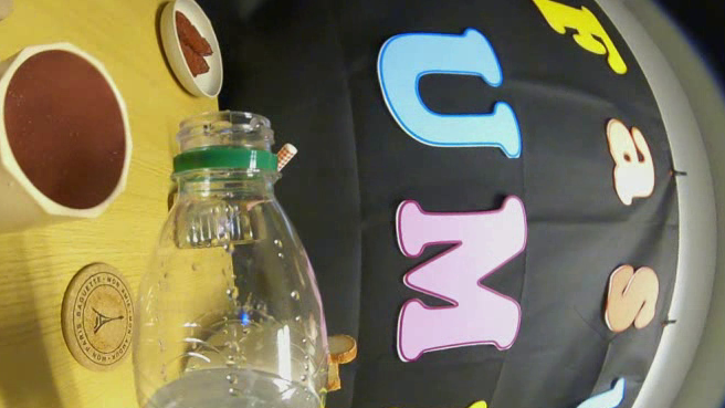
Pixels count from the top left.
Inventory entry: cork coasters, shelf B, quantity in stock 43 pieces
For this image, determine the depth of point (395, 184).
~68.9 cm
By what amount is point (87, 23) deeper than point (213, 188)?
~14.9 cm
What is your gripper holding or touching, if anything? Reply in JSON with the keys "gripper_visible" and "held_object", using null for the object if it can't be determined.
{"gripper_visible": false, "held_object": null}
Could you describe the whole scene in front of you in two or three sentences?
The view is turned sideways and shows a light yellowish wood-look surface with a clear bottle with a green ring at its neck, a pale cup-like container with a dark reddish-brown inside, a round coaster with an Eiffel Tower design, and a small white dish holding reddish-brown pieces. Behind them hangs a black cloth with large colorful letters on it, including a blue U and a pink M.
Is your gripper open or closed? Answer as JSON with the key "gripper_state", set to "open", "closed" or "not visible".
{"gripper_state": "not visible"}
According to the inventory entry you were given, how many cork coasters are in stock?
There are 43 pieces in stock.
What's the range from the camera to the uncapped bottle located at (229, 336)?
~8.0 cm
